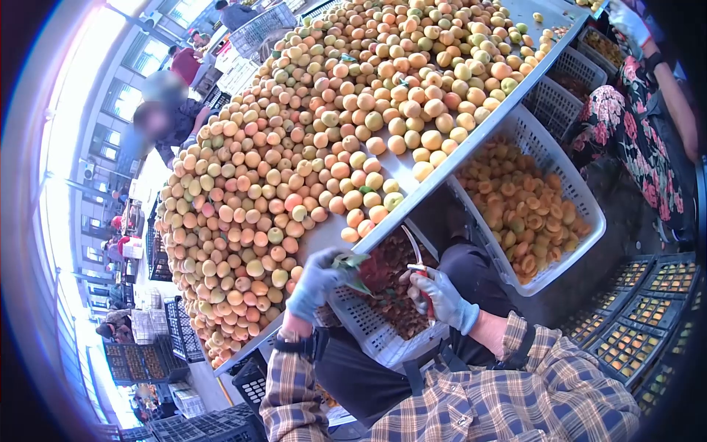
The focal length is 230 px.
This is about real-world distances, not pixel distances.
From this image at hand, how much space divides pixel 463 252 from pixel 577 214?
0.497 m

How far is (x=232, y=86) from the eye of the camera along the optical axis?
61.15 inches

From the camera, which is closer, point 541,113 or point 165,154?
point 541,113

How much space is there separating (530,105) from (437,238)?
2.413 feet

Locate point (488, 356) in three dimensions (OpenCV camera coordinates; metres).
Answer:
(0.229, 0.268, 0.318)

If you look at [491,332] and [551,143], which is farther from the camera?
[551,143]

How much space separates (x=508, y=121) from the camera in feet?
2.153

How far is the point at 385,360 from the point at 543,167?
2.737ft

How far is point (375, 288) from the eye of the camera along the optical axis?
0.799 m

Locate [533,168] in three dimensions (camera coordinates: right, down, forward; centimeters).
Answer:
(59.2, -16.0, 62.9)

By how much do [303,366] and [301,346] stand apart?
36 millimetres

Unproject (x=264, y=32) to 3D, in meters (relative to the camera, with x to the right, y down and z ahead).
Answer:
(-0.817, -1.445, 1.234)

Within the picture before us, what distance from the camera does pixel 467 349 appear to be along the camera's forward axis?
35.8 cm

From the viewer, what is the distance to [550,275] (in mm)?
435

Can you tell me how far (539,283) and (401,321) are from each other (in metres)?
0.546

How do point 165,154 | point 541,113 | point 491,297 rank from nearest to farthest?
point 491,297 → point 541,113 → point 165,154

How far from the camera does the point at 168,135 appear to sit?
100.6 centimetres

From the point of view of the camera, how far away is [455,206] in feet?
2.484

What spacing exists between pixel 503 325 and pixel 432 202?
580mm

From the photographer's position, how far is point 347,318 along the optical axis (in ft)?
2.182

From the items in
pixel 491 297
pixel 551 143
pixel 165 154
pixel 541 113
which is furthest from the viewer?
pixel 165 154

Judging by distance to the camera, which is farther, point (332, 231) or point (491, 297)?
point (332, 231)

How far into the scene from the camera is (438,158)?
46.4cm
